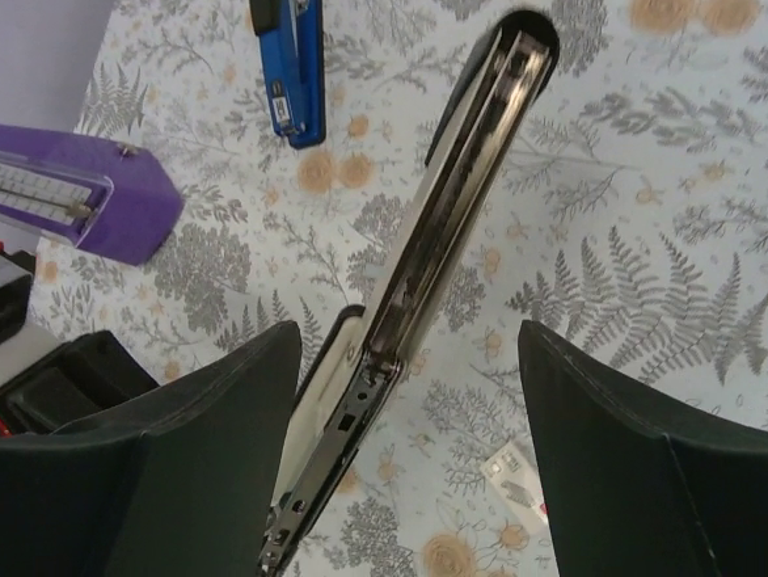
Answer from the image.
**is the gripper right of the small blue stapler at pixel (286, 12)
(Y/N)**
Y

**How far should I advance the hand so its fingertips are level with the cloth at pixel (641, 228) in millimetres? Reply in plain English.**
Approximately 151mm.

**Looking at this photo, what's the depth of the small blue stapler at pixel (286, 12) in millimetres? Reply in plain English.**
428mm, roughly.

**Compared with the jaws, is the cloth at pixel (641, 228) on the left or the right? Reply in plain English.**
Right!

